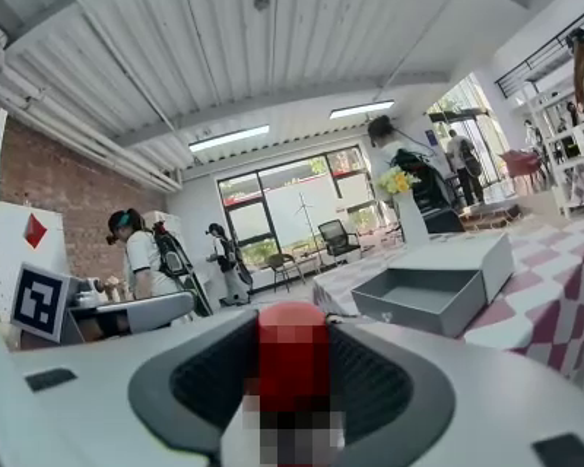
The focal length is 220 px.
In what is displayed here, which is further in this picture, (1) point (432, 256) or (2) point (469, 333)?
(1) point (432, 256)

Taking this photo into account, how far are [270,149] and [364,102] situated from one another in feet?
7.239

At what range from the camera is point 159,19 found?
44.65 inches

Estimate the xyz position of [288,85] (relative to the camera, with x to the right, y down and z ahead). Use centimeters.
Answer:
(-5.0, -205.5, 264.6)

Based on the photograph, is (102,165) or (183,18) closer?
(183,18)

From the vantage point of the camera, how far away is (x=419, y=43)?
6.498 ft

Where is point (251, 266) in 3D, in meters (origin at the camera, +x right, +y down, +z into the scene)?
(-0.863, 0.718, 4.742)

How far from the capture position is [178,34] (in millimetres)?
1357

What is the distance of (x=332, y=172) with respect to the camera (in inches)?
188.63

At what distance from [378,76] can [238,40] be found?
7.896ft

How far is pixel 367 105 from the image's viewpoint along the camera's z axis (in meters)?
3.126

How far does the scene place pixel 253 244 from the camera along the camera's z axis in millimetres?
4720

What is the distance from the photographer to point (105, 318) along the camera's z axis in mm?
178

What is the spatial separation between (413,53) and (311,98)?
1772 millimetres

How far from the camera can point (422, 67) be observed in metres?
2.791

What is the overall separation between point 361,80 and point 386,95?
106.9 centimetres

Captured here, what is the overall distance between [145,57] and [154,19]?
450mm

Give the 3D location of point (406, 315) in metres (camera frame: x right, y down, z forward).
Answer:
(0.190, 0.142, 0.342)

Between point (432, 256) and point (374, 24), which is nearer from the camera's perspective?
point (432, 256)

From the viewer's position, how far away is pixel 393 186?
2.664 ft

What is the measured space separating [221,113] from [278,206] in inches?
95.07

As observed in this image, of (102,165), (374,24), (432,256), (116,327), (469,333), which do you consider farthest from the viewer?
(102,165)

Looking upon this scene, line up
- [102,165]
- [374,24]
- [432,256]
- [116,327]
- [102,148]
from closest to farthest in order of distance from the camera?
[116,327], [432,256], [374,24], [102,148], [102,165]
